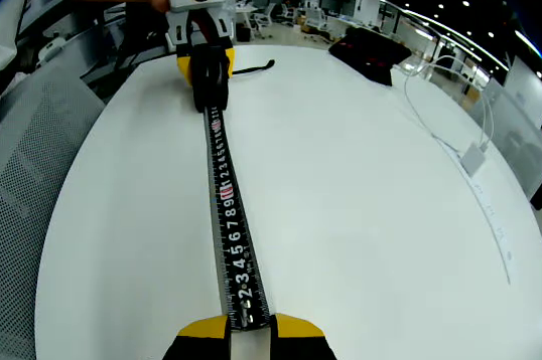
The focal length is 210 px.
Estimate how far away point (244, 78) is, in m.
0.317
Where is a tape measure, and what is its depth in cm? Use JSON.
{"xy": [239, 273], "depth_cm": 13.2}
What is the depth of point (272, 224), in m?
0.167
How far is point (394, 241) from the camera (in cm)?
15.9
